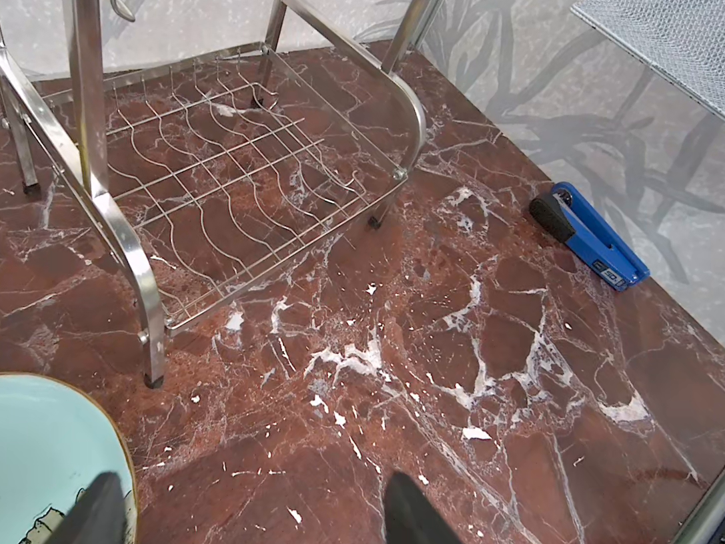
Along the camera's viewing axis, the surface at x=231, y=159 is 52.1 cm out.
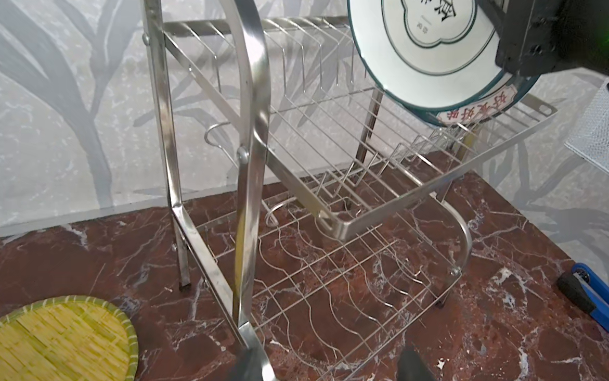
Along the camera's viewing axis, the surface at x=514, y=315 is 55.0 cm out.
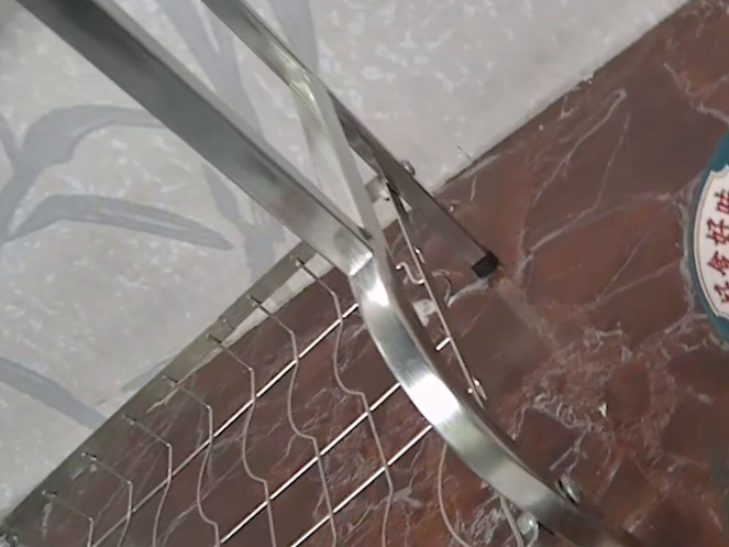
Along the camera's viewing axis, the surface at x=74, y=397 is 71.1 cm out.
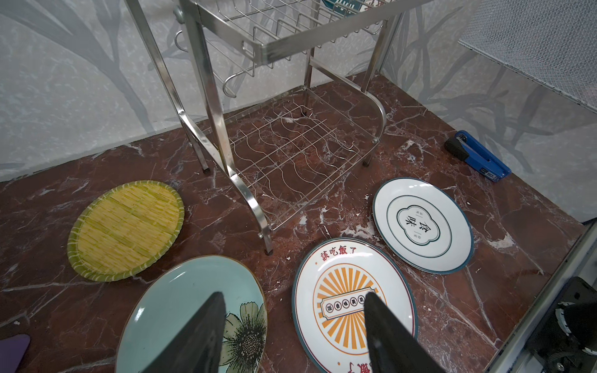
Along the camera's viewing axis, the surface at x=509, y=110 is 56.3 cm out.
